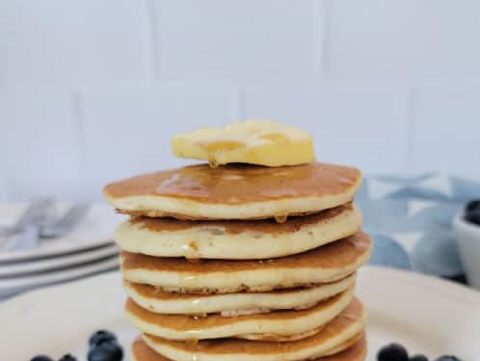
Guess how far the pancake at pixel x=234, y=190 is from the lens. I need it in m. Answer in JSON. Answer: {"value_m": 0.278}
Estimate the actual length of the pancake at pixel x=234, y=190. I need it in m. Answer in JSON. Answer: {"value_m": 0.075}
Check the length of the pat of butter. I need it in m. Answer in JSON. Answer: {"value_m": 0.045}
What depth does the camera see the pat of butter at (m)? Answer in JSON. Answer: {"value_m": 0.296}
